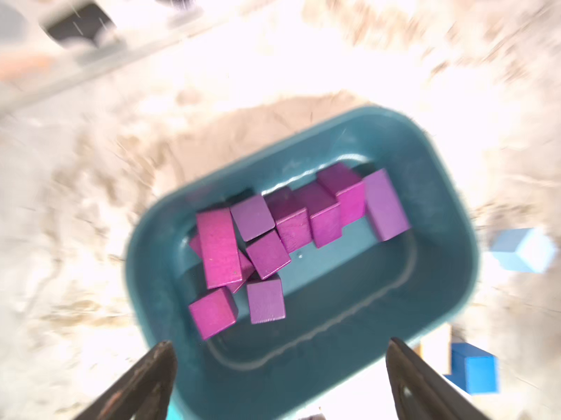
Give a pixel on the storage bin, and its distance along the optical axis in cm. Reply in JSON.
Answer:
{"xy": [349, 301], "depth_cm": 22.3}

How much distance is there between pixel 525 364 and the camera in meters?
0.233

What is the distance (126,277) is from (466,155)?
1.085 feet

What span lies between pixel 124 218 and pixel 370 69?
0.280 m

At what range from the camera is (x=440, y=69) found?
0.862ft

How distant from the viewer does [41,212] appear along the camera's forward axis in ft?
0.680

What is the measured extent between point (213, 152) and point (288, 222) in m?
0.098

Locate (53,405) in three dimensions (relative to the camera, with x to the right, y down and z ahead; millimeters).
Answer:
(-188, 151, 191)

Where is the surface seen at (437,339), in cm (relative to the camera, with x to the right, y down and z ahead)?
(14.4, 11.2, 21.3)

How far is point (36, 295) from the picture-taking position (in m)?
0.199

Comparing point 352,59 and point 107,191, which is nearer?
point 107,191

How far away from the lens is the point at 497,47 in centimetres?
27.4

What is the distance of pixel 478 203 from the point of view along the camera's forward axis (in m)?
0.249

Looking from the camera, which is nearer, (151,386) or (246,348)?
(151,386)

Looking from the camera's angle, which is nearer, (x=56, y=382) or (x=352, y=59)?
(x=56, y=382)

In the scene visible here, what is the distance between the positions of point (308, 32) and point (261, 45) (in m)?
0.051

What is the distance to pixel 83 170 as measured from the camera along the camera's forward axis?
21.5 cm

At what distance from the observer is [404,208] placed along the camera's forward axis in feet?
0.733
